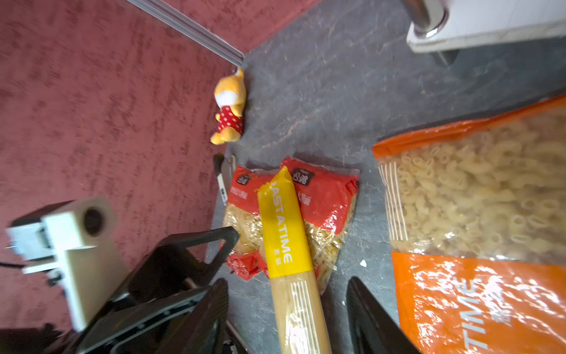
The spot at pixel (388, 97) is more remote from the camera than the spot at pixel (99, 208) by 5.3 inches.
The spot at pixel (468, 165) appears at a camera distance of 7.6 inches.
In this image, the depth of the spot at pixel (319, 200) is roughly 12.3 inches.
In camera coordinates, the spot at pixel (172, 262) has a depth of 8.5 inches.
